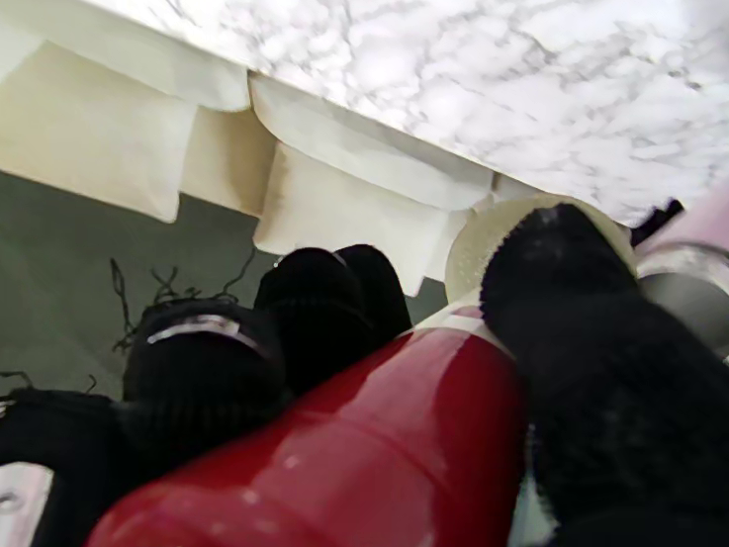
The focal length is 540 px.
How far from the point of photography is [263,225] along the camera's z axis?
0.735 metres

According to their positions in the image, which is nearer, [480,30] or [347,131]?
[480,30]

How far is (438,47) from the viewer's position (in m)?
0.458

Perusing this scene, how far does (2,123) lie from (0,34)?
86 mm

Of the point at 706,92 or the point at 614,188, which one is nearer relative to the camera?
the point at 706,92

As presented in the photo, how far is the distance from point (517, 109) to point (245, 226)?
361mm

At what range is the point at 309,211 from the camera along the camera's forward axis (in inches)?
30.62

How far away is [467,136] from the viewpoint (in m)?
0.642

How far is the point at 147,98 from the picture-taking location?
24.07 inches

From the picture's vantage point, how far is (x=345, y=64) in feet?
1.689

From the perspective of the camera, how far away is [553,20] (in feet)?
1.311

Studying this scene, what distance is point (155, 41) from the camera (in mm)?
589

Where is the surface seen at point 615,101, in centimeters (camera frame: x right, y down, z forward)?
(20.9, -14.6, 50.1)

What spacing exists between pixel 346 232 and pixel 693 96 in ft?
1.496

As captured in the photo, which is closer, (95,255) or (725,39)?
(725,39)

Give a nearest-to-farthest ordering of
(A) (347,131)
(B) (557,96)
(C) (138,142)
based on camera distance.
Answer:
(B) (557,96)
(C) (138,142)
(A) (347,131)

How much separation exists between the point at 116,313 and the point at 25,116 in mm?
235

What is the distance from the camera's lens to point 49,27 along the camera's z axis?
52.3 cm

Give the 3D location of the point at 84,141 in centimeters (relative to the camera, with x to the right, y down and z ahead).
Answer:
(-31.2, -14.8, 56.8)

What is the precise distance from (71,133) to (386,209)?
0.462 meters

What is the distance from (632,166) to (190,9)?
19.39 inches

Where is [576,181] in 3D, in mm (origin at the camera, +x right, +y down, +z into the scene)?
(262, -115, 735)

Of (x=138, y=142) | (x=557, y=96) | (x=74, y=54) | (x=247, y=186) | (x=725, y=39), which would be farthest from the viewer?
(x=247, y=186)
